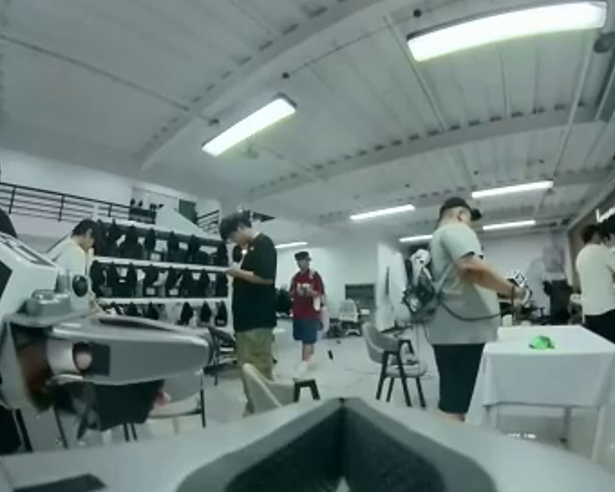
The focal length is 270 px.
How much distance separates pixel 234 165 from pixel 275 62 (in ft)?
7.342

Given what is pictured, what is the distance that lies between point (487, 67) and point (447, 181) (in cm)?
258.7

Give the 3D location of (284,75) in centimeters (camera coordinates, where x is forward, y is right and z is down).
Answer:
(217.6, -22.8, -147.1)

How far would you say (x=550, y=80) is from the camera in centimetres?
169.3

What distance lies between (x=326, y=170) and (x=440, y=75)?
2.057 meters

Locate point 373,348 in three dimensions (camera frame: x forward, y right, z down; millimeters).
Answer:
(1953, 496, 788)

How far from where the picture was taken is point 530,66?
1.623m

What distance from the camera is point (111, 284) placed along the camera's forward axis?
2.667m

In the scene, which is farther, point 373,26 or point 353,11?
point 373,26

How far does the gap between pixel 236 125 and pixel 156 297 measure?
6.896 ft

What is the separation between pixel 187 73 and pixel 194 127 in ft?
1.907

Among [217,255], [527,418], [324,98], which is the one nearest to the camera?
[527,418]

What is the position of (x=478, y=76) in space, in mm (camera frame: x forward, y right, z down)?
(1924, 1453, -1547)

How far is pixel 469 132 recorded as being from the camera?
2640mm

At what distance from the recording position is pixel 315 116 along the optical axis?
9.165 ft

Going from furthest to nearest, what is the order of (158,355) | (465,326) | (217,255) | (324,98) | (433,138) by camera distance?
(217,255)
(433,138)
(324,98)
(465,326)
(158,355)

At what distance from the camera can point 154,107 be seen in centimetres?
254.0

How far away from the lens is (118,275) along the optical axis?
2742 mm

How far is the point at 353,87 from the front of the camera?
7.631 feet

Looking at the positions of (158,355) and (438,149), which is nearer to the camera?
(158,355)

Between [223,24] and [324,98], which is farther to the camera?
[324,98]

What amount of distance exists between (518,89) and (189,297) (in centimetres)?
429.8

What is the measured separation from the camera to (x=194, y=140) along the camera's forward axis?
316.4 centimetres
